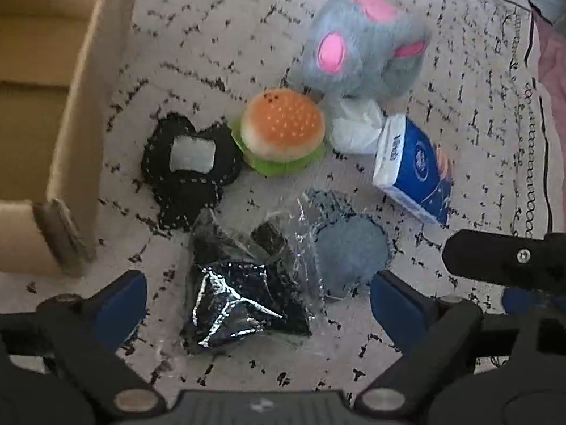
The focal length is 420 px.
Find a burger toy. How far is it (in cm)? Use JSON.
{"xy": [279, 134], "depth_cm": 23.6}
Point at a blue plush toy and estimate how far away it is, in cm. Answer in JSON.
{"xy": [364, 49], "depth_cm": 24.8}
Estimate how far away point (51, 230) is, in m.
0.131
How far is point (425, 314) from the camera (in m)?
0.099
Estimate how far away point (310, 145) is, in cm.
24.3
